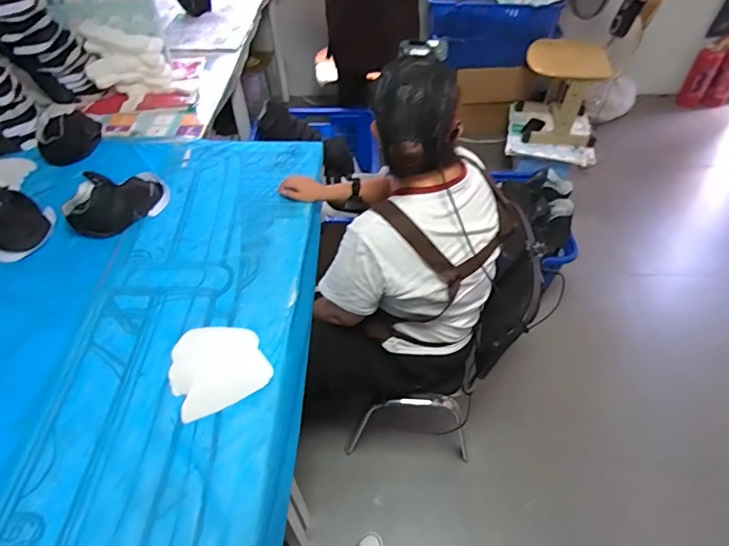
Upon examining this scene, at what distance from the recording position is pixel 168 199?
4.604 ft

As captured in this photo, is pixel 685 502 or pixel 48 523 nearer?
pixel 48 523

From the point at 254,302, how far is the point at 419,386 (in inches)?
19.83

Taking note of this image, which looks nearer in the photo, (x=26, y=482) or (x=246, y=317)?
(x=26, y=482)

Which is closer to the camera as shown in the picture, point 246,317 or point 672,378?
point 246,317

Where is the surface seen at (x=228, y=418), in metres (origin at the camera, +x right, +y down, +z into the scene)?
(-0.278, 0.296, 0.983)

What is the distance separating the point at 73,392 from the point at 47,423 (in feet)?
0.24

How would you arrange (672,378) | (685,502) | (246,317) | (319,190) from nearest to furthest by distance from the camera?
1. (246,317)
2. (319,190)
3. (685,502)
4. (672,378)

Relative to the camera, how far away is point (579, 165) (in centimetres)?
240.2

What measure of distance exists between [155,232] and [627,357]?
1.89 m

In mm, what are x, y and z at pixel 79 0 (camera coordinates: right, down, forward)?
(-969, -928, 1641)

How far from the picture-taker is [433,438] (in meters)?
1.65

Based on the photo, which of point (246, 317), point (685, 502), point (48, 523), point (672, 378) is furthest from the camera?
point (672, 378)

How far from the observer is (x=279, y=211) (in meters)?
1.36

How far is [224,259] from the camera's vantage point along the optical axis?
1.24 m

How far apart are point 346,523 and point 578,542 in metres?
0.75

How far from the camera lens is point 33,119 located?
1.59m

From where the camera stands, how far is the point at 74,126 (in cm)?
151.7

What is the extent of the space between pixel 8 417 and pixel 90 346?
0.20 metres

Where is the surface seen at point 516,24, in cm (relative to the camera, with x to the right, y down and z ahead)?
(75.2, -122.7, 237.9)

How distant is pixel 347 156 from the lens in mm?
2454

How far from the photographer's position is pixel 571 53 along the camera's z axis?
7.550 feet

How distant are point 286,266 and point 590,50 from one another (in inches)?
76.78
